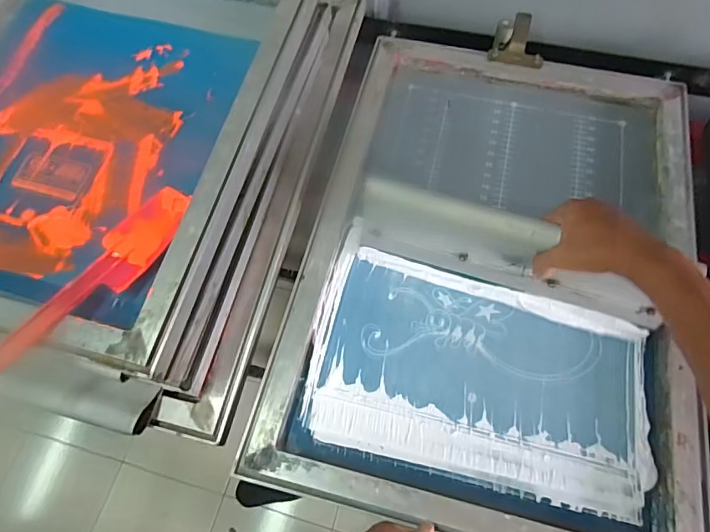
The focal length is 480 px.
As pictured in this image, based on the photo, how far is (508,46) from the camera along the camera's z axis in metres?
0.721

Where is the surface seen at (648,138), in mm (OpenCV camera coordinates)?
(414, -181, 666)

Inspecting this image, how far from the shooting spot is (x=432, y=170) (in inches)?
26.20

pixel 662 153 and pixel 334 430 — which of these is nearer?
pixel 334 430

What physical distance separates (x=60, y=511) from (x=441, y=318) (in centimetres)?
133.4

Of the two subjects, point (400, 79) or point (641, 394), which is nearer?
point (641, 394)

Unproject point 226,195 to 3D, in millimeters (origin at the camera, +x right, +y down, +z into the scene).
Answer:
(-133, -74, 495)

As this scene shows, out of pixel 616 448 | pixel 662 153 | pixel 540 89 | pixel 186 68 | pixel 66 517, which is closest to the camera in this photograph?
pixel 616 448

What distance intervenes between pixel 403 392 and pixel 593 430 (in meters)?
0.209

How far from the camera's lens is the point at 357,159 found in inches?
25.93

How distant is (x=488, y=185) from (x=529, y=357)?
24.0 cm

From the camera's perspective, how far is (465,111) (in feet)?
2.320

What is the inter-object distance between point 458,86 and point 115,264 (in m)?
0.542

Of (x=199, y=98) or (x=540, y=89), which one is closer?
(x=199, y=98)

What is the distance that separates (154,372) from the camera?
428mm

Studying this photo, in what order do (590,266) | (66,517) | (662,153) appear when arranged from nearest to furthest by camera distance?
(590,266), (662,153), (66,517)

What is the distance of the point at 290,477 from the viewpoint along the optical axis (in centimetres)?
48.7

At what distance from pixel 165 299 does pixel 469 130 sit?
483mm

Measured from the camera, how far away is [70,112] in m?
0.559

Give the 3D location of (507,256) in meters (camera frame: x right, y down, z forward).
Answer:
(0.170, -0.011, 0.529)

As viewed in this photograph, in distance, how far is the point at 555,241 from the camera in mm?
483

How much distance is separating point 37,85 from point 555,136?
0.686 m

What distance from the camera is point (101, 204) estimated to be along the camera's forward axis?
1.700 feet
